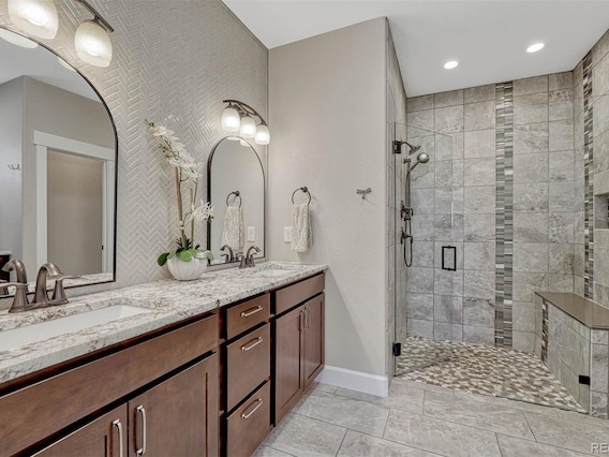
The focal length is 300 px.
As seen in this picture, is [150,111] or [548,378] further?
[548,378]

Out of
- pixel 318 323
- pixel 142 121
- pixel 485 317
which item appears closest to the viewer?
pixel 142 121

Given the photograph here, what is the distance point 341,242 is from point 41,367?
187 cm

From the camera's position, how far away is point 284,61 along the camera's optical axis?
2620 mm

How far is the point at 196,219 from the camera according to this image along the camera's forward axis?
6.01ft

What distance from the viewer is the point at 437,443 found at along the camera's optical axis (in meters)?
1.67

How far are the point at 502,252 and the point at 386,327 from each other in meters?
1.78

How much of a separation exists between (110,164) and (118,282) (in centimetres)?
57

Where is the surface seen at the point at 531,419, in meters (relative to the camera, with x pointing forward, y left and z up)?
(1.85, -1.45, -1.22)

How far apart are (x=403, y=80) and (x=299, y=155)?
1619 millimetres

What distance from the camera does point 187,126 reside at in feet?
6.21

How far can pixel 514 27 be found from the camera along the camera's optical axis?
2276 mm

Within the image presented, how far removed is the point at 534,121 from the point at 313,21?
2.41 meters

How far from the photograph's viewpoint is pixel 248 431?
1467 mm

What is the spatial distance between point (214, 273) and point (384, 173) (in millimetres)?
1381

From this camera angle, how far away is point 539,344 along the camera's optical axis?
9.06 feet

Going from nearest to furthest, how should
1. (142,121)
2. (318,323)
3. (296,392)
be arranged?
(142,121) < (296,392) < (318,323)

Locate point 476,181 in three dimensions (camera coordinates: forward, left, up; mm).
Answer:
(3188, -1875, 506)

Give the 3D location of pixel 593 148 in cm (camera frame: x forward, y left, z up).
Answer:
(248, -249, 69)

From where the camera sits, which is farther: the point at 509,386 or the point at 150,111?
the point at 509,386

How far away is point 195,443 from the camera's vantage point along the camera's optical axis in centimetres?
116

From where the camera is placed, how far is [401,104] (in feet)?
10.2

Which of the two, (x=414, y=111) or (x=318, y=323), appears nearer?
(x=318, y=323)
